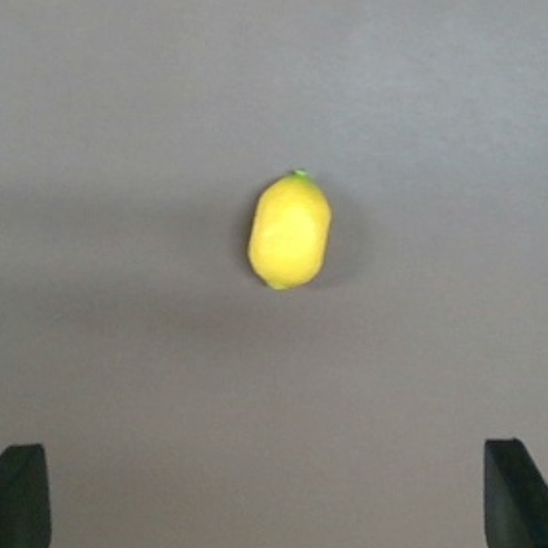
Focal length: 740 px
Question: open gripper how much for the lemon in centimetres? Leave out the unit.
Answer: 5.7

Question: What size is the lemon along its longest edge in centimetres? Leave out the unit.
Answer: 9.4

